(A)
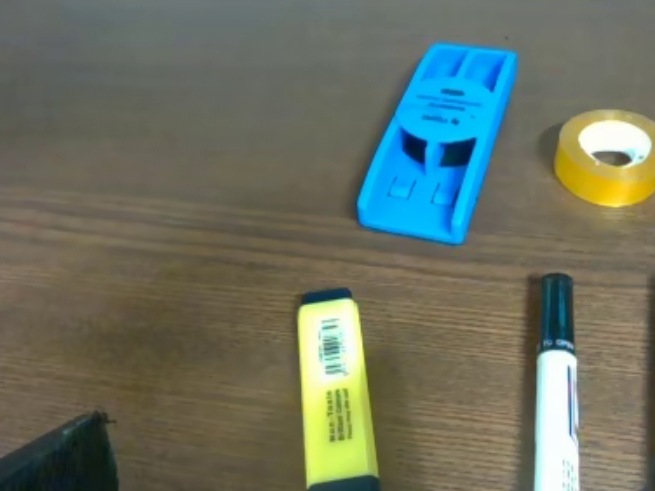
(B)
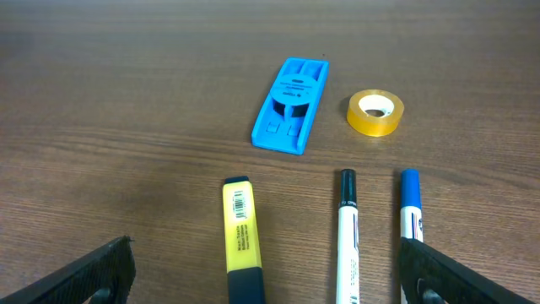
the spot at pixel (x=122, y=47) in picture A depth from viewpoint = 43 centimetres.
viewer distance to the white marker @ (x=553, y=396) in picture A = 20 centimetres.
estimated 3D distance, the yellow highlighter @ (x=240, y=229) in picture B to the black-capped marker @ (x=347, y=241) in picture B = 8 centimetres.
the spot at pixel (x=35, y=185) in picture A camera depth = 34 centimetres.
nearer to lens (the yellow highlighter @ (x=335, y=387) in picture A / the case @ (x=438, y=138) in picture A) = The yellow highlighter.
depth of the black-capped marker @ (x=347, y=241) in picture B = 20 centimetres.
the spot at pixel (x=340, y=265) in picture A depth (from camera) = 27 centimetres.
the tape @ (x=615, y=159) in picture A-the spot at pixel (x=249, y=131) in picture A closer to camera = The tape @ (x=615, y=159) in picture A.
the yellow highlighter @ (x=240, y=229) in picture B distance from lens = 21 centimetres.
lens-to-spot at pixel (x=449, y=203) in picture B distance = 23 centimetres.
